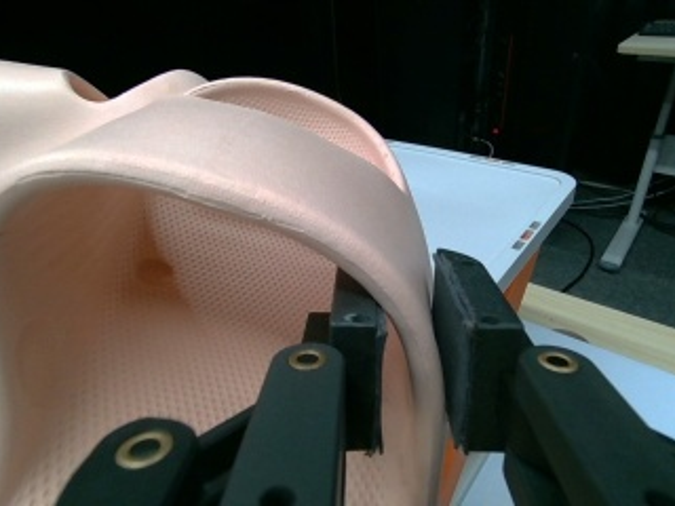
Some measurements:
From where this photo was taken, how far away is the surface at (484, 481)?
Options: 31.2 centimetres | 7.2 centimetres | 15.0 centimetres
31.2 centimetres
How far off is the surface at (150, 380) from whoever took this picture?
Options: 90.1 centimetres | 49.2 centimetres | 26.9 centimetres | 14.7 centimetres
14.7 centimetres
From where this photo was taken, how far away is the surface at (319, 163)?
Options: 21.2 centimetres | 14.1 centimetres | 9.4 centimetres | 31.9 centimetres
9.4 centimetres
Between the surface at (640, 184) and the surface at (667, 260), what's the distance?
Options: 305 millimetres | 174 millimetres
305 millimetres
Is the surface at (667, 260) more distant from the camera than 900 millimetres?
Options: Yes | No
Yes
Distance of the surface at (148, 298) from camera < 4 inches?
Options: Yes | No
No
